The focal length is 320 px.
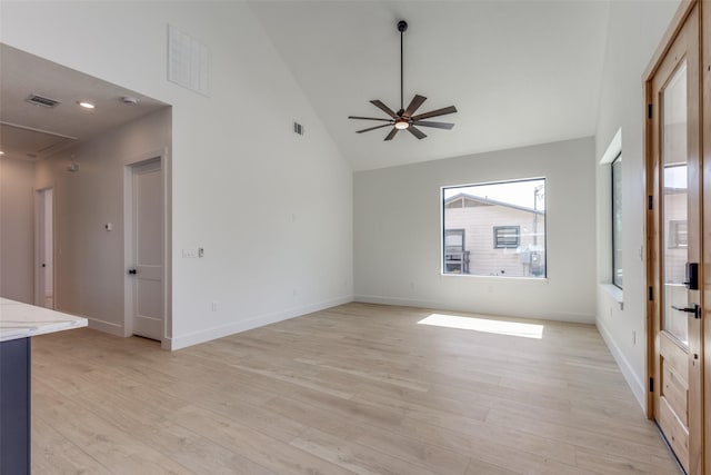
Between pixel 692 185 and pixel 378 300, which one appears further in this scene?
pixel 378 300

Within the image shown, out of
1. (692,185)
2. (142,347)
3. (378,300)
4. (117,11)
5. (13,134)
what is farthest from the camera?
(378,300)

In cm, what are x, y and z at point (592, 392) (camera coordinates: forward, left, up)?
(280, -205, -134)

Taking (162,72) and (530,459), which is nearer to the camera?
(530,459)

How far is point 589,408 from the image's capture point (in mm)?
2514

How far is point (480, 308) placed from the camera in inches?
238

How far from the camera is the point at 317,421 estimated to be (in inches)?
93.0

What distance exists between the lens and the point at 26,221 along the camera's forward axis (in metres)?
6.39

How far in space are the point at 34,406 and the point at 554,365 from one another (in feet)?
15.6

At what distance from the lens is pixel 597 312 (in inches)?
199

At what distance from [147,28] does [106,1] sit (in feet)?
1.33

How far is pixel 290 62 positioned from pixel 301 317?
174 inches

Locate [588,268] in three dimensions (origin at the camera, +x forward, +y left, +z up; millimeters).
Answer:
(5230, -3763, -503)

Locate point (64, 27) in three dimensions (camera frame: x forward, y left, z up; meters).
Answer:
(3.05, 2.74, 1.98)

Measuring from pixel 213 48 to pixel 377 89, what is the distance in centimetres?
252

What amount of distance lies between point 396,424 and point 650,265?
2.17m

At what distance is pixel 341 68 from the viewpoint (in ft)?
17.4

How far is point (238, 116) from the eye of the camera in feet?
15.8

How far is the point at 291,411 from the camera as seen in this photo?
2510 millimetres

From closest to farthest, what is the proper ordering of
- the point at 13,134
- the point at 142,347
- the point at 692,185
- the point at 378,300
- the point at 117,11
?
the point at 692,185 → the point at 117,11 → the point at 142,347 → the point at 13,134 → the point at 378,300

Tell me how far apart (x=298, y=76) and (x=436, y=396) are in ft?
17.8

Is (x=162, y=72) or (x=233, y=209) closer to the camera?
(x=162, y=72)

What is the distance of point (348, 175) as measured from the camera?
7.43 meters
